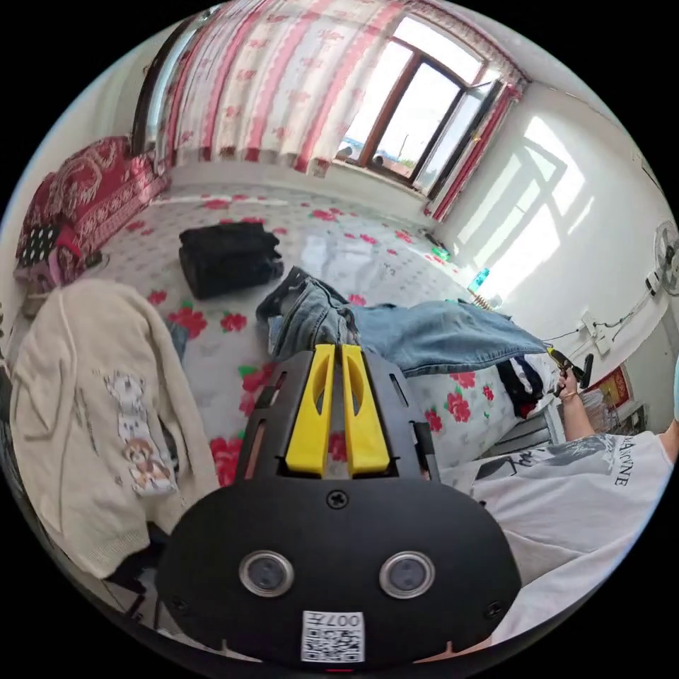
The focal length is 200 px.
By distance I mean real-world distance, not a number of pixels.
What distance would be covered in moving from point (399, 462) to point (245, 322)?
58.6cm

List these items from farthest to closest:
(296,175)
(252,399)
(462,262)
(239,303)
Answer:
(462,262), (296,175), (239,303), (252,399)

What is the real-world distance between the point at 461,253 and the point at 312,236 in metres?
1.56

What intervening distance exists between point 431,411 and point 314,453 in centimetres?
63.2

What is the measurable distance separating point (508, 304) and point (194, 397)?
2.03m

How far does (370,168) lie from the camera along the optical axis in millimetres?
1420

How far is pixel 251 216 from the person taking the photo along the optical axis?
0.95 meters

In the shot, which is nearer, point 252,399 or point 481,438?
point 252,399

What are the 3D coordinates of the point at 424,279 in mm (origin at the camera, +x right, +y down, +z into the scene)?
(536, -420, 1173)

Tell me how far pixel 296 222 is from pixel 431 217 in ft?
4.90

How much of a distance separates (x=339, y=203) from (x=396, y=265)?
911mm

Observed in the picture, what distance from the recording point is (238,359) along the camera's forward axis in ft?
1.57

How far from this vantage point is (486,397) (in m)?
0.74

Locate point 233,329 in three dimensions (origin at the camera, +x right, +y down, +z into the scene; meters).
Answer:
(-0.309, -0.046, 0.524)

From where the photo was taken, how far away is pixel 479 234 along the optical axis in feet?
4.71

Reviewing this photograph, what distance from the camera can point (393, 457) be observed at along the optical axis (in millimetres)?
62

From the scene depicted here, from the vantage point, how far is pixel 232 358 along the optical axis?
1.553 feet

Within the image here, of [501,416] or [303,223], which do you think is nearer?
[501,416]

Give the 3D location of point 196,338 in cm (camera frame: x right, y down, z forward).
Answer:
(-40.0, -1.9, 46.4)

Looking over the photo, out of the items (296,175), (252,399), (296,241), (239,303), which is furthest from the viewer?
(296,175)

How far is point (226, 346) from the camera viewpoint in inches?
19.16

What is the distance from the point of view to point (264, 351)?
517mm

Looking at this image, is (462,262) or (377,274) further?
(462,262)
